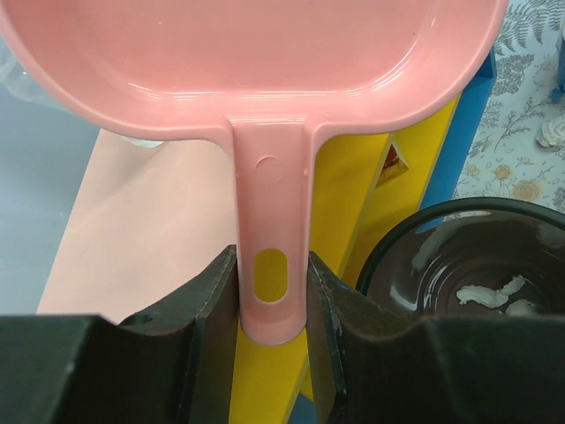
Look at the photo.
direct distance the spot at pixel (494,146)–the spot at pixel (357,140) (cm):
31
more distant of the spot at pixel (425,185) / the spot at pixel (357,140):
spot at pixel (425,185)
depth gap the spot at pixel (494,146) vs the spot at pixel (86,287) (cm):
22
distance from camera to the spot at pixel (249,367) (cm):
32
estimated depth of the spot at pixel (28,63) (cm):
9
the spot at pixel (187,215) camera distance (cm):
21
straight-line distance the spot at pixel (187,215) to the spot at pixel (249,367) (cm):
18
